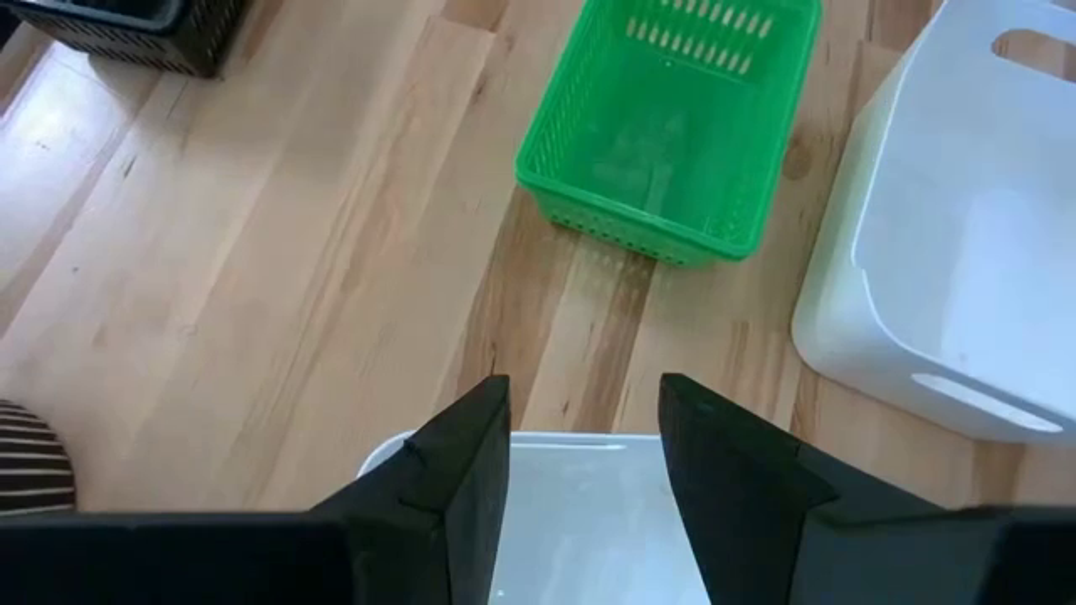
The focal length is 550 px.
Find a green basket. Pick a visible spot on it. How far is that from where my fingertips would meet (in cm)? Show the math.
Where the fingertips would meet: pixel (592, 402), depth ≈ 11.0 cm
Green basket: pixel (648, 162), depth ≈ 31.6 cm
Forward = object depth − fingertip depth = 31.6 − 11.0 = 20.6 cm
Right of the fingertips ≈ 5.1 cm
Down from the fingertips ≈ -10.4 cm
Total distance = √(forward² + right² + down²) = √(20.6² + 5.1² + (-10.4)²) = 23.6 cm
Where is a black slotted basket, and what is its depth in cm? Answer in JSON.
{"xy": [165, 34], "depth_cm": 27.3}
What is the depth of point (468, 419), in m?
0.082
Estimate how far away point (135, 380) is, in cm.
27.5
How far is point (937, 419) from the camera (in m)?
0.273
